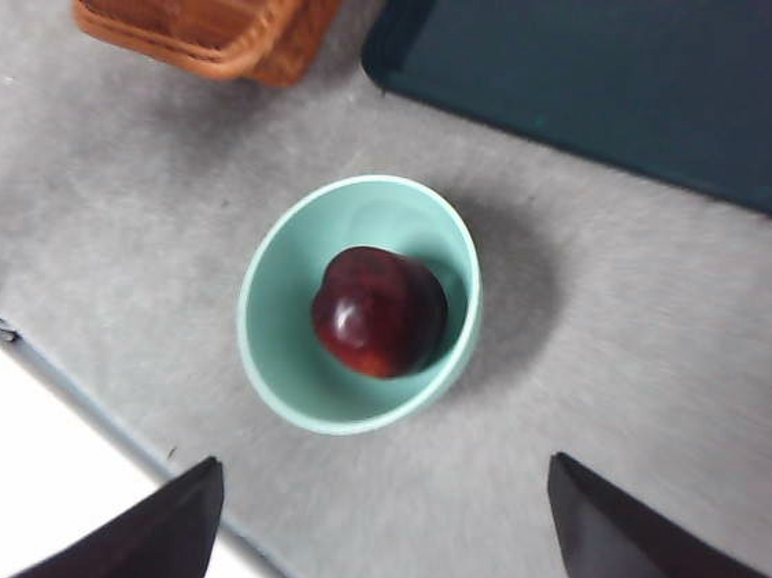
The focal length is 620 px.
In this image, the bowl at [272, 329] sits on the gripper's left.
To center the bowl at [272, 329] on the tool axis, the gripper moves 58 millimetres to the left and 43 millimetres down.
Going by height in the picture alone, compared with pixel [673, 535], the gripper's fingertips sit higher.
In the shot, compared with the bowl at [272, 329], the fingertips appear lower.
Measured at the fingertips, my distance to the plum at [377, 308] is 145 millimetres.
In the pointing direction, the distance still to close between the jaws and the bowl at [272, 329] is 190 millimetres.
